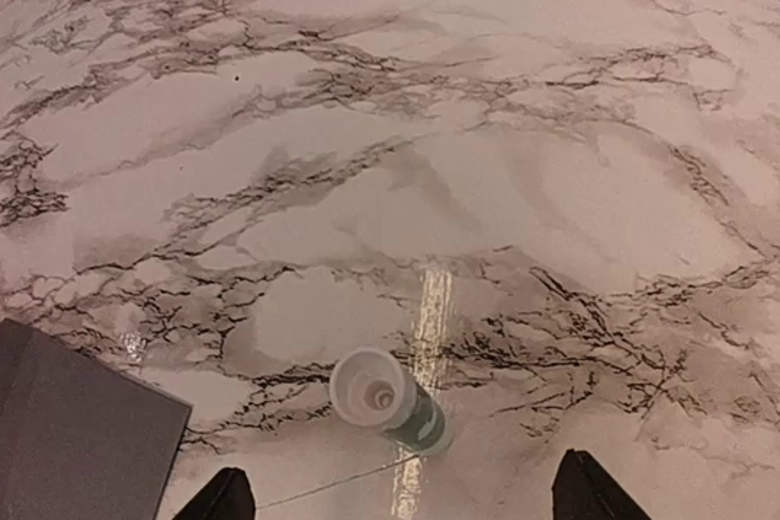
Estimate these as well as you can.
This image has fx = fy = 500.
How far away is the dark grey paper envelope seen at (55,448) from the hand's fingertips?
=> The Euclidean distance from the gripper fingertips to the dark grey paper envelope seen at (55,448) is 19.3 cm.
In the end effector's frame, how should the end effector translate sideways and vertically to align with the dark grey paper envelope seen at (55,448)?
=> The alignment correction needed for the dark grey paper envelope seen at (55,448) in the end effector's frame is 16.0 cm to the left and 8.5 cm down.
